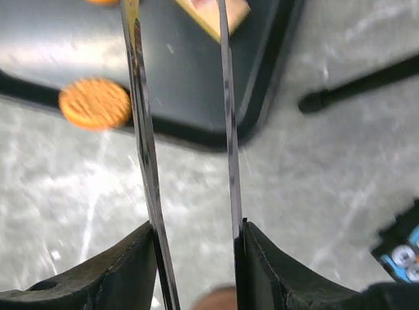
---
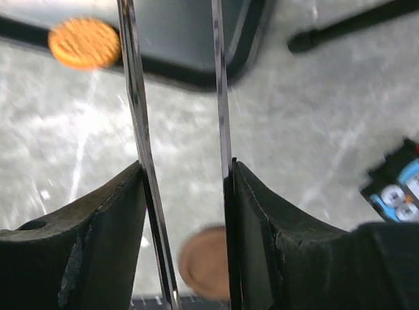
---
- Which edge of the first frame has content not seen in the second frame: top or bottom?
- top
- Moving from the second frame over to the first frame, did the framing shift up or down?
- up
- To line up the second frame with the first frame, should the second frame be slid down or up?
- down
